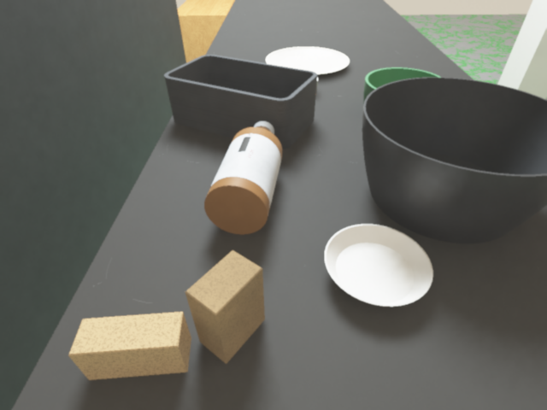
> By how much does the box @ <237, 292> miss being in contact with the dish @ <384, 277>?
Approx. 6.6 centimeters
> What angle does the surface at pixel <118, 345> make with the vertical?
Approx. 89 deg
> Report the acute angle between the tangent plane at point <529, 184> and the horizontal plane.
Approx. 86 deg
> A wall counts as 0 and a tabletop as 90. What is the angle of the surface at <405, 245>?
Approx. 36 deg
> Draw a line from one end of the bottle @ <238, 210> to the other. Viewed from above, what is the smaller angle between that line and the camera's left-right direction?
Approx. 82 deg
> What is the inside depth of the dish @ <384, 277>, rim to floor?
Approx. 1.5 centimeters
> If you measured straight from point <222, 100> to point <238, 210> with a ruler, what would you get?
Approx. 21.9 centimeters
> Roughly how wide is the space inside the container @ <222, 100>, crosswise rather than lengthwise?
Approx. 11.2 centimeters
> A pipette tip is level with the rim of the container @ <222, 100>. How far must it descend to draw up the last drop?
Approx. 7.0 centimeters
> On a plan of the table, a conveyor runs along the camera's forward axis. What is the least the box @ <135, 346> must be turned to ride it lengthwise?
Approx. 86 deg
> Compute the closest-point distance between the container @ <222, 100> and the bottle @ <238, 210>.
Approx. 0.9 centimeters
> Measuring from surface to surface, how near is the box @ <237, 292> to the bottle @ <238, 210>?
Approx. 8.3 centimeters
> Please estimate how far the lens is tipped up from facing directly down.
Approx. 49 deg
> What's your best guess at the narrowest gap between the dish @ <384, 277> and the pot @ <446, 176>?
Approx. 2.3 centimeters
